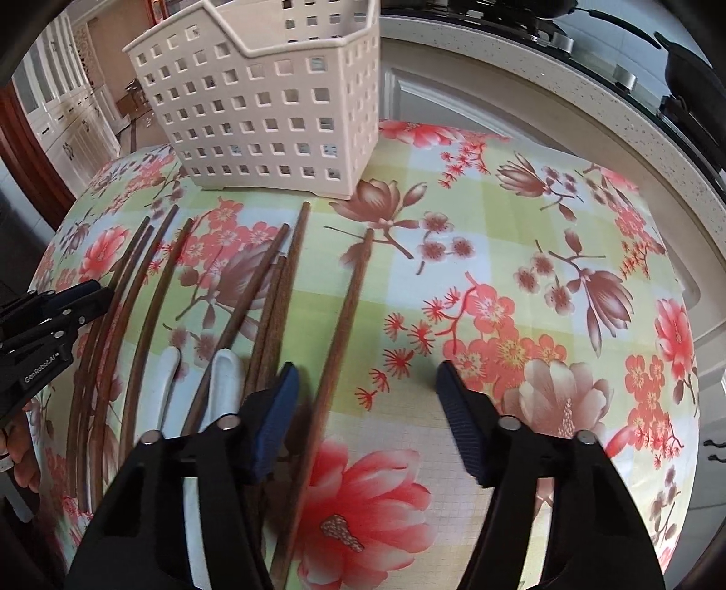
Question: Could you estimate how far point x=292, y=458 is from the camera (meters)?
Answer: About 0.108 m from the camera.

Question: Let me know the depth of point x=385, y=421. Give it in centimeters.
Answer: Approximately 11.6 cm.

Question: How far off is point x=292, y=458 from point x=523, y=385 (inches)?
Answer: Just about 4.5 in.

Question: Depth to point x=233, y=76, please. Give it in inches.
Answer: I'd say 4.0 in.

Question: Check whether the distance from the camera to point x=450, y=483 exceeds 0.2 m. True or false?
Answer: false

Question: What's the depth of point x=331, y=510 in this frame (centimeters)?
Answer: I'd estimate 9.7 cm.

